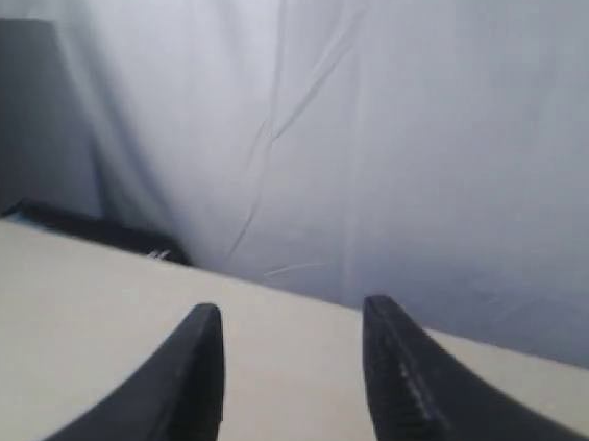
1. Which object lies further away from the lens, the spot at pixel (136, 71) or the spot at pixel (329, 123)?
the spot at pixel (136, 71)
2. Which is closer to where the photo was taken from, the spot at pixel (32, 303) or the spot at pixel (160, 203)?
the spot at pixel (32, 303)
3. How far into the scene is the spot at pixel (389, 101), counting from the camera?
approx. 724 mm
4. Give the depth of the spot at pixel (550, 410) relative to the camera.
approx. 661 mm
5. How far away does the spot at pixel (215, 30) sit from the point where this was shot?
approx. 787 mm
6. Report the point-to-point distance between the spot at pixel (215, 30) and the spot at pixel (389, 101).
approx. 293 mm
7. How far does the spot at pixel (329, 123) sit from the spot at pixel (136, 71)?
approx. 376 mm
